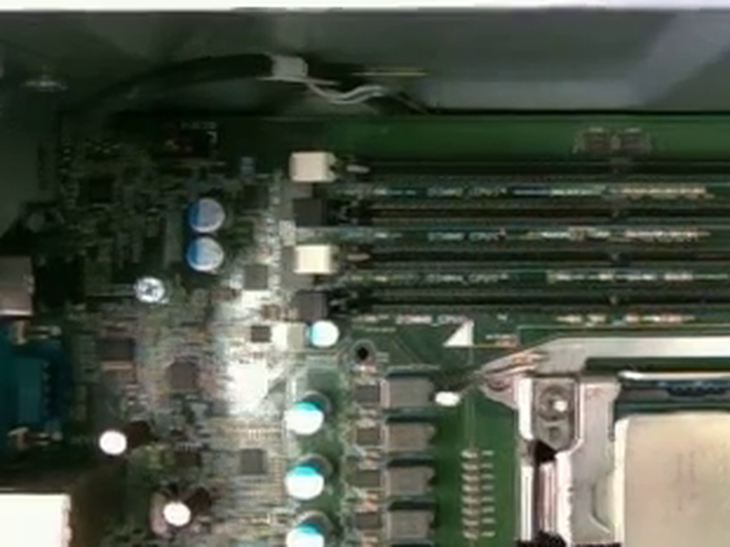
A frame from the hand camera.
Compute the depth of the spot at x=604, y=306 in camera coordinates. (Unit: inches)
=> 8.5in
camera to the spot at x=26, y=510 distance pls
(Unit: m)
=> 0.207m
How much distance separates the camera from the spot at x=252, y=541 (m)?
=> 0.232m
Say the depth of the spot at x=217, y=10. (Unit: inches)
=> 3.0in
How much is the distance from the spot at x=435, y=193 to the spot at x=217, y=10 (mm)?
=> 146mm
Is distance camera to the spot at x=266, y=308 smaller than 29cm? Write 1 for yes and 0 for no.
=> 1
